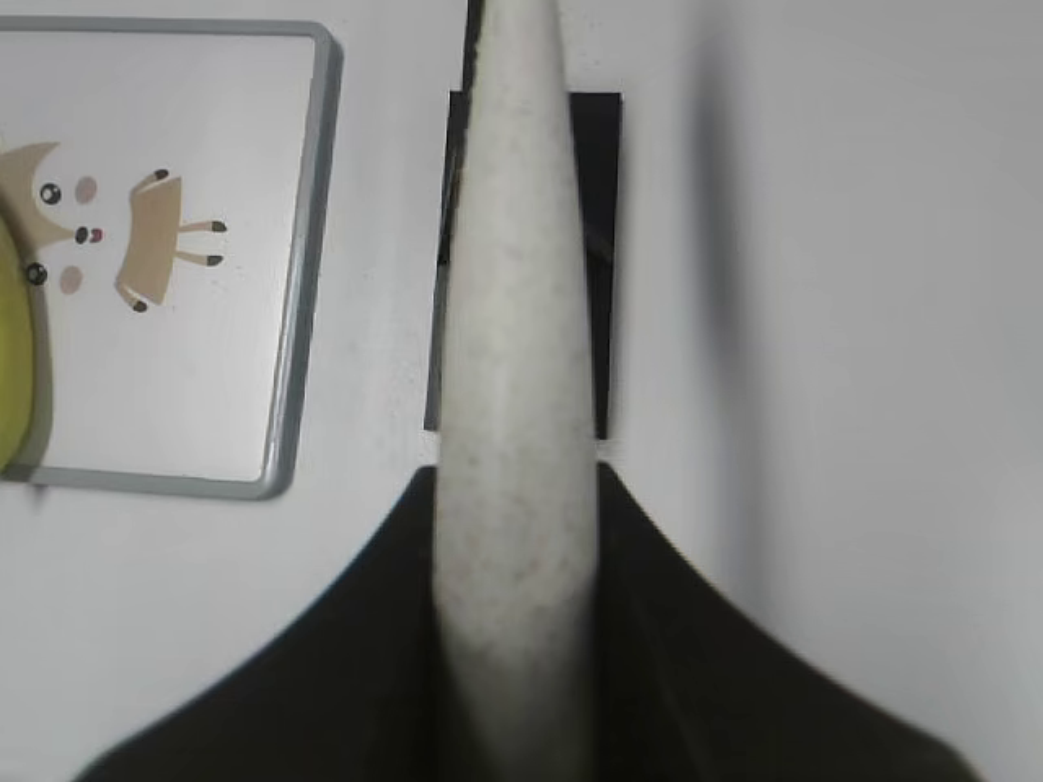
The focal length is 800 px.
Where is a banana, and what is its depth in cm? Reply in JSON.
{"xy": [17, 318], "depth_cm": 34.3}
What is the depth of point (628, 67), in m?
0.361
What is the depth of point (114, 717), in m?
0.336
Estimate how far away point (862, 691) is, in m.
0.314
